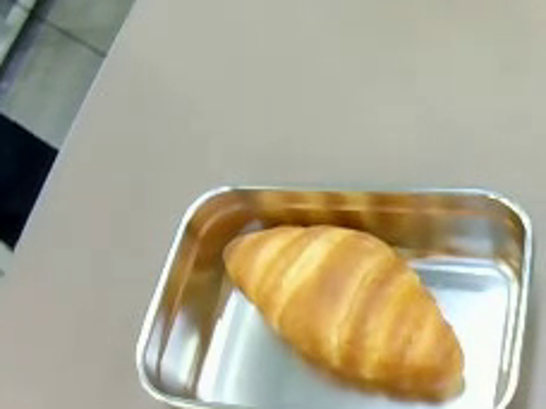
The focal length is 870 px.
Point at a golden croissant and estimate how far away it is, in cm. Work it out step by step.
Position in the image: (331, 288)
Opposite edges: (272, 228), (443, 399)
Size in pixels = √((443 - 272)² + (399 - 228)²) = 242 px
Physical size ≈ 12.6 cm
Depth = focal length · physical size / size in pixels = 870 · 12.6 / 242 = 45.3 cm
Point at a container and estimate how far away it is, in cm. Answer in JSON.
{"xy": [209, 355], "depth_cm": 46.7}
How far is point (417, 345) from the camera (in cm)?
41.2
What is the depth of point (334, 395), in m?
0.436
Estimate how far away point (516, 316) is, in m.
0.396
